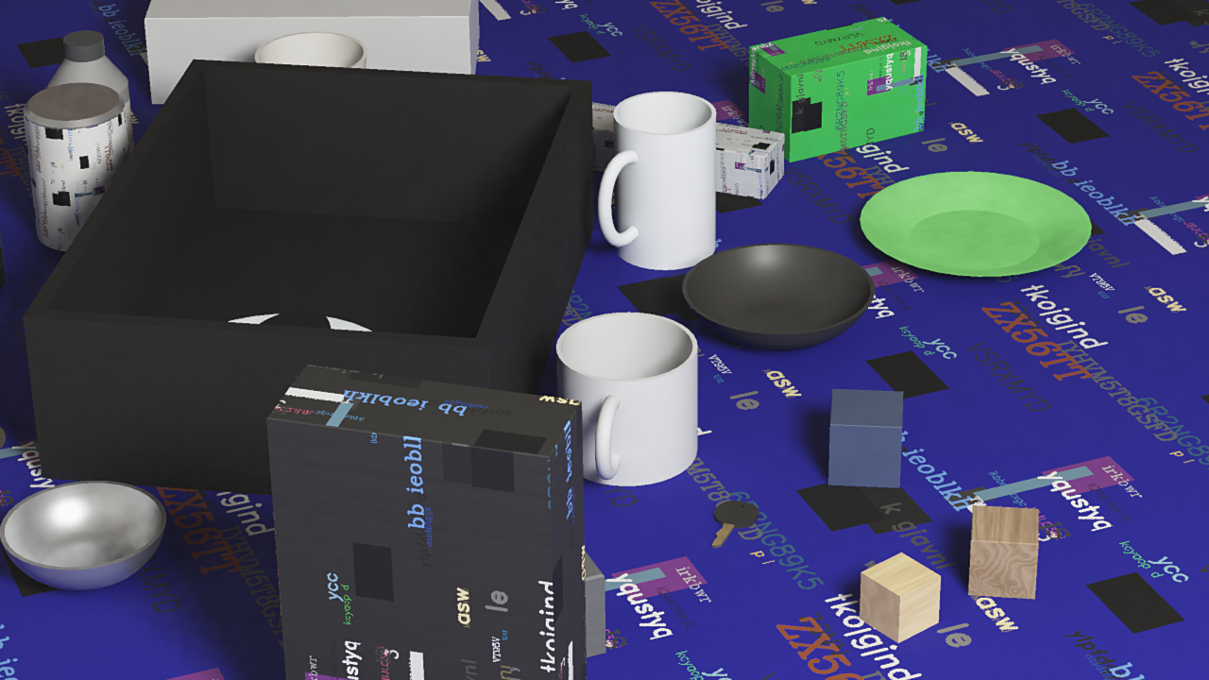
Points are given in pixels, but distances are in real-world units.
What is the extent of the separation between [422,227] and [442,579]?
0.681m

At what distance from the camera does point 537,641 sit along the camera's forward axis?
5.490 ft

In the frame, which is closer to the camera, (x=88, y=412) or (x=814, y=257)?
(x=88, y=412)

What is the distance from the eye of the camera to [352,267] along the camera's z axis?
2.261 meters

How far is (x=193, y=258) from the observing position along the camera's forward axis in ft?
7.470

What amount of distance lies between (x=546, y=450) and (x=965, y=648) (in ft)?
1.151

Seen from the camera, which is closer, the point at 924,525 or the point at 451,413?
the point at 451,413

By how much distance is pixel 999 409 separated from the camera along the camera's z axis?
6.822 feet

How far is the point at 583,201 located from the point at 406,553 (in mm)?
633

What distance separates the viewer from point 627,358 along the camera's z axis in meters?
2.055

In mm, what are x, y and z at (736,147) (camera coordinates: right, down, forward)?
(100, -146, 2351)

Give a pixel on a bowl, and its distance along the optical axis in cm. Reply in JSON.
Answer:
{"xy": [778, 295], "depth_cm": 221.1}

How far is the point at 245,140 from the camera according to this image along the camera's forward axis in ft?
7.601

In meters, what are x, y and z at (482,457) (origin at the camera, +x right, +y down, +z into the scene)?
(-0.064, 0.062, 1.625)

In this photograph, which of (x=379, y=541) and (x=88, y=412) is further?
(x=88, y=412)

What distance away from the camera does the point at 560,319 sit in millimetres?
2188

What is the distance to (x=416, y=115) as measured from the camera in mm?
2284

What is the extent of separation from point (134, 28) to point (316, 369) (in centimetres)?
102.8
